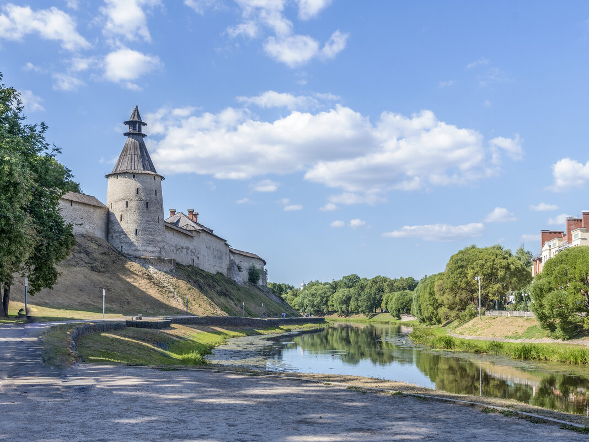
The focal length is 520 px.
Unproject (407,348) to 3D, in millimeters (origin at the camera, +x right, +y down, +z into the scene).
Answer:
(9986, 11223, 45996)

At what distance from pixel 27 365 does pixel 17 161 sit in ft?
28.3

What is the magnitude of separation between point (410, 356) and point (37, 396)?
1243 inches

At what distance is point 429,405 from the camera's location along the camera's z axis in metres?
12.2

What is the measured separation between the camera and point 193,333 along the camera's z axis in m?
46.2

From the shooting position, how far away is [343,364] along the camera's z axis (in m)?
34.0

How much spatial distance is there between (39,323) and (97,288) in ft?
88.9

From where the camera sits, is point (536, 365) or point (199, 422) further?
point (536, 365)

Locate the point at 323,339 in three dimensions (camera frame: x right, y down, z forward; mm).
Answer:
(3432, 13971, 62006)

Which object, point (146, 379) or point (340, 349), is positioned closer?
point (146, 379)

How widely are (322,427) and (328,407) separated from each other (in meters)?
2.01

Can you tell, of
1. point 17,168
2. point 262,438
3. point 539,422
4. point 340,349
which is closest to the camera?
point 262,438

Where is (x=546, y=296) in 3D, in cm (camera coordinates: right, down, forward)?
(1922, 576, 3956)

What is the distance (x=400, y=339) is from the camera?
59176 millimetres

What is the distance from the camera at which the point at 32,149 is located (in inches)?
1051

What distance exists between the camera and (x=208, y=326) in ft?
180

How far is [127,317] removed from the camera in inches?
1998

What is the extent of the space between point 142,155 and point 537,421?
233 feet

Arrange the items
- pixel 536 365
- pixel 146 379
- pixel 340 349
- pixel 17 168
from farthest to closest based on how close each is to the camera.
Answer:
pixel 340 349 > pixel 536 365 > pixel 17 168 > pixel 146 379

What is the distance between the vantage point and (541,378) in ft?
88.0

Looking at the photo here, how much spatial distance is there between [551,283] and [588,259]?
357 centimetres

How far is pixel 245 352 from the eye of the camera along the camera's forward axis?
39.3 m

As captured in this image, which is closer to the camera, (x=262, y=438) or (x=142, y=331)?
(x=262, y=438)
